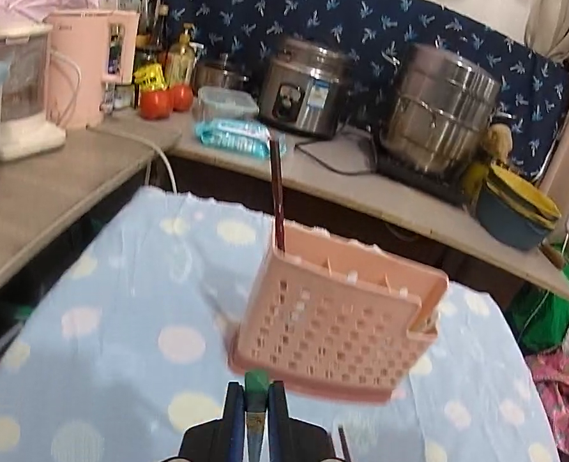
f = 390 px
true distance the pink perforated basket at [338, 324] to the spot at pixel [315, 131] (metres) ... 0.830
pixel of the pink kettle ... [89, 69]
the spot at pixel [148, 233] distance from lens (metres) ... 0.521
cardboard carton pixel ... Cardboard carton not visible
